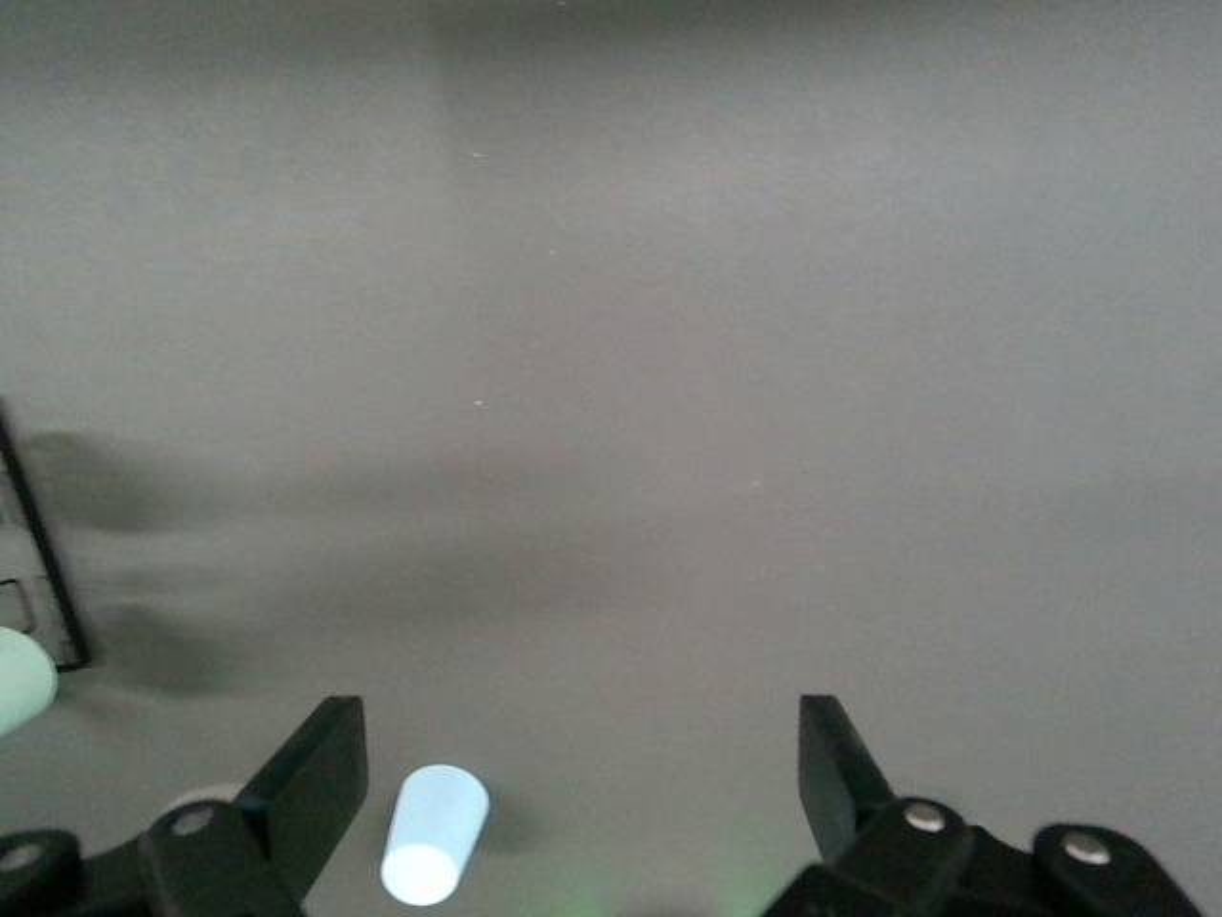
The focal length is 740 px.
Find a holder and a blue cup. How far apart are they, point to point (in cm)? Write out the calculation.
Holder: pixel (48, 554), depth ≈ 57.4 cm
Blue cup: pixel (436, 835), depth ≈ 57.0 cm
Gap across the image ≈ 37.5 cm
Depth gap = 57.4 - 57.0 = 0.4 cm
Total distance = √(gap across the image² + depth gap²) = √(37.5² + 0.4²) = 37.5 cm
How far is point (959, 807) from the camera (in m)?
0.650
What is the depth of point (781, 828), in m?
0.654
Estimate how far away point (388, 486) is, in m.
0.564
